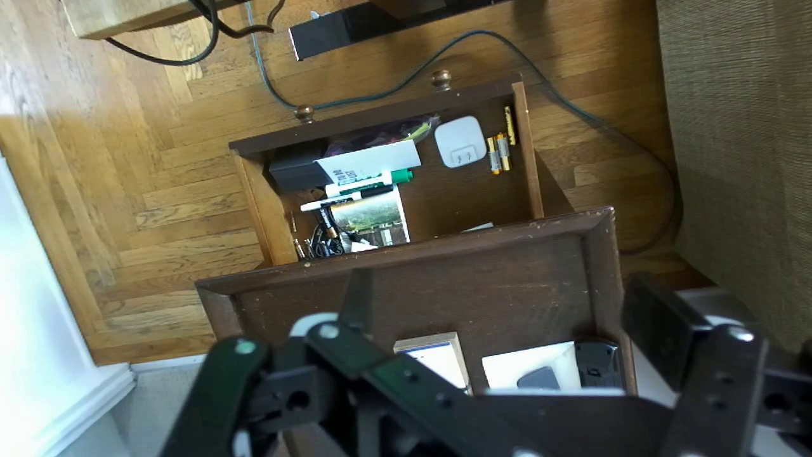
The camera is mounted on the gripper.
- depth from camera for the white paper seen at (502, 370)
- 57.9 centimeters
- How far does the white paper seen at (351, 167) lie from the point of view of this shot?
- 60.8 centimeters
